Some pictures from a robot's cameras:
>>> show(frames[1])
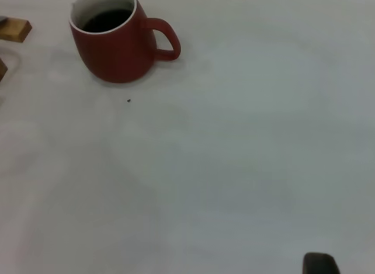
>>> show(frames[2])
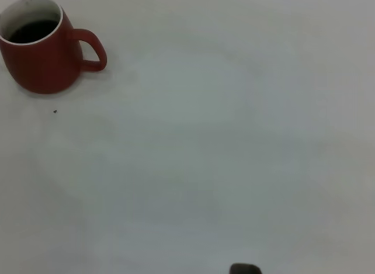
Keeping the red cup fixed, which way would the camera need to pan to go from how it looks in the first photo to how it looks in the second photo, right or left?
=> right
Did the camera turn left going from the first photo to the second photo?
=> no
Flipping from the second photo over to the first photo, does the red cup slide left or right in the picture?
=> right
